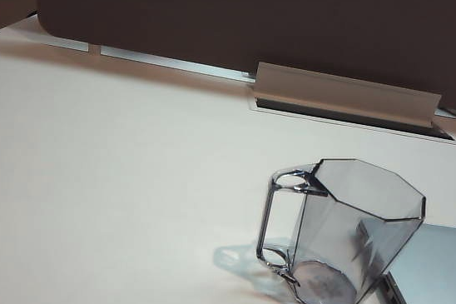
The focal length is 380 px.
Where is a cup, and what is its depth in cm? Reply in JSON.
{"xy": [347, 231], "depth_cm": 25.9}
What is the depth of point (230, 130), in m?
0.567
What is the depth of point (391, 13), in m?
0.701
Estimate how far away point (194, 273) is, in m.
0.307
